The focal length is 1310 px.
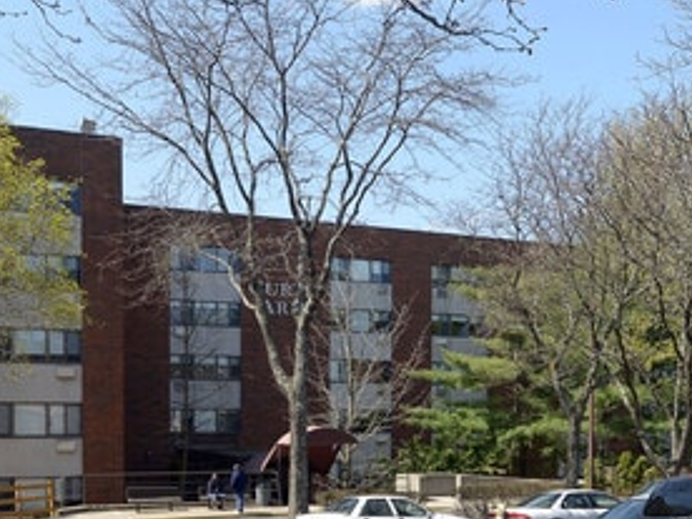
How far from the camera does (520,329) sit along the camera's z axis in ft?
131

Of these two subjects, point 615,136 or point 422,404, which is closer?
point 615,136

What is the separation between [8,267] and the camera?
33.8 metres

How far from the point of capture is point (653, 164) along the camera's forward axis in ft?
79.3

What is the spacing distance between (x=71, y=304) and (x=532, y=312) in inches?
509

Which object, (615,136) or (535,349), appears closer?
(615,136)

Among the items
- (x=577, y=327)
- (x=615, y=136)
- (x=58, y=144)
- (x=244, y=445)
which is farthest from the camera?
(x=244, y=445)

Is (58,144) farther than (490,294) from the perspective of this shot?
Yes

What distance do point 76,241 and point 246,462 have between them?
41.2 ft

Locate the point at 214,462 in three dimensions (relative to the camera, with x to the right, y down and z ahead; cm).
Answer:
(-576, 889, 5693)

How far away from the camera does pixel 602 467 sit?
47937mm

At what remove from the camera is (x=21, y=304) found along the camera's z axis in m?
37.1

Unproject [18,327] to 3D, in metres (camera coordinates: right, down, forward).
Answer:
(-9.80, 2.03, 39.01)

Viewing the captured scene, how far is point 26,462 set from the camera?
48.8 m

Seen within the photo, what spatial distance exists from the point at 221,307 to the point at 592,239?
32151mm

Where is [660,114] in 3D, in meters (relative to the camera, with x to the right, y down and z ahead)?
(5.76, -2.66, 24.26)

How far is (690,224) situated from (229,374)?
36.5m

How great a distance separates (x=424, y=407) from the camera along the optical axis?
5628 cm

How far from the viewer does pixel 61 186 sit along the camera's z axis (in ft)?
121

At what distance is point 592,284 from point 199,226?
10785 mm

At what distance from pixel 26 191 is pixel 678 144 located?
724 inches

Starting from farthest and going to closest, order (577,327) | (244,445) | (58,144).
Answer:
1. (244,445)
2. (58,144)
3. (577,327)

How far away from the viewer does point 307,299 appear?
34.8 meters
